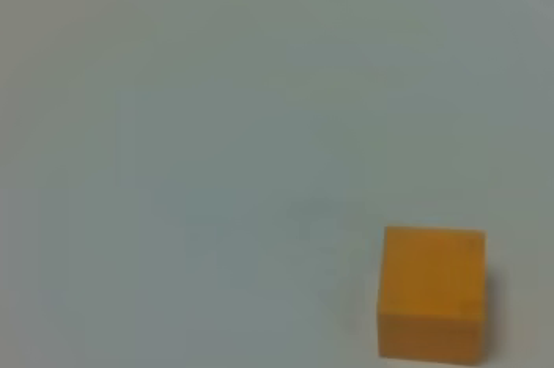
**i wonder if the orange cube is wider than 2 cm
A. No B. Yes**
B

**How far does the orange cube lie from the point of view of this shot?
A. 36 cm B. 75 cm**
A

